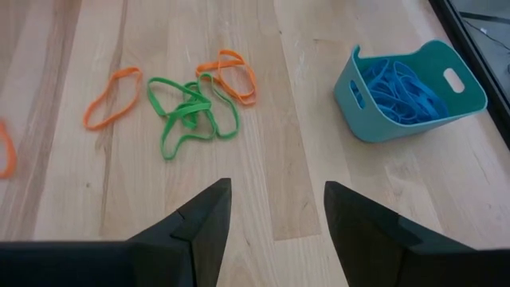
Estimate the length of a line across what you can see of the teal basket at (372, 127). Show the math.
True size ≈ 15.9 cm
Edge pixels: (337, 101), (469, 70)
Size in the image = sqrt((469 - 337)^2 + (101 - 70)^2) = 136 px
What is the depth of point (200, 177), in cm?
23.8
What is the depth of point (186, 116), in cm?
25.7
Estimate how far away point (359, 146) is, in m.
0.29
